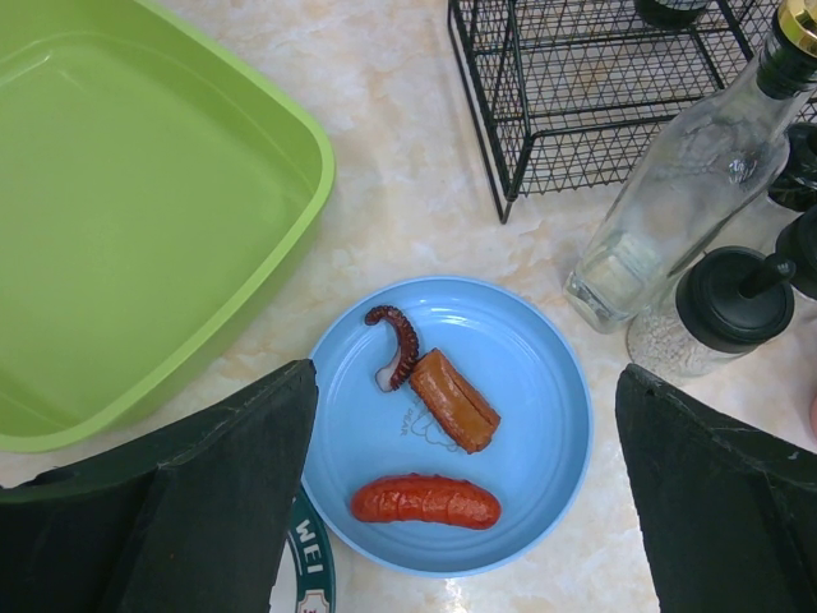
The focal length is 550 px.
**Question:** If a loop walks image rows from top to bottom, which of the sausage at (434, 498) or the black-lidded jar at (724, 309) does it hit first?
**Answer:** the black-lidded jar

**Question:** If this photo were rotated 180 degrees, which side of the black-lidded jar would the sausage be on: left or right?
**Answer:** right

**Question:** In a horizontally flipped copy of this image, which side of the black-lidded jar would the sausage be on, right or left?
**Answer:** right

**Question:** Cropping slivers off the image's upper edge, which object is lost sooner, the sausage or the black-lidded jar?
**Answer:** the black-lidded jar

